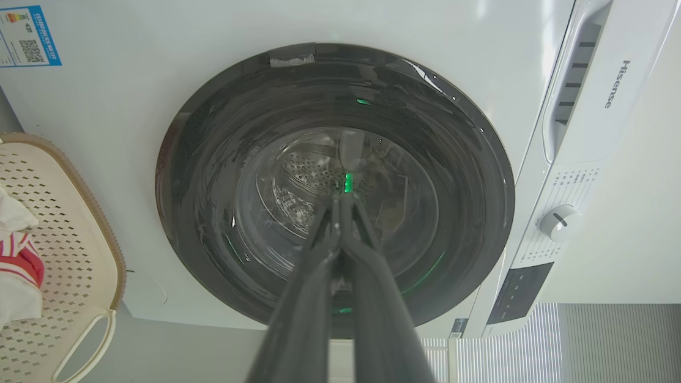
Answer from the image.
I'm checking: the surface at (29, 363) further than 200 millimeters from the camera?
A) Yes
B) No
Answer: A
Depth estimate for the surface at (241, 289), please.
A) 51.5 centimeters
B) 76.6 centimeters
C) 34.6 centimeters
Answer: A
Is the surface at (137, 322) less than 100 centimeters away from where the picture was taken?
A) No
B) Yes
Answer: B
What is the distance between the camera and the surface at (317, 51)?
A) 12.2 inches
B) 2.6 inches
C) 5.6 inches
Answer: A
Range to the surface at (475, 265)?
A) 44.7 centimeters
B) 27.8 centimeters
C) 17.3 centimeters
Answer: A
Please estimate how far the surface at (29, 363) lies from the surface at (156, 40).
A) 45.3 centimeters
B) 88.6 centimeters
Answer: A
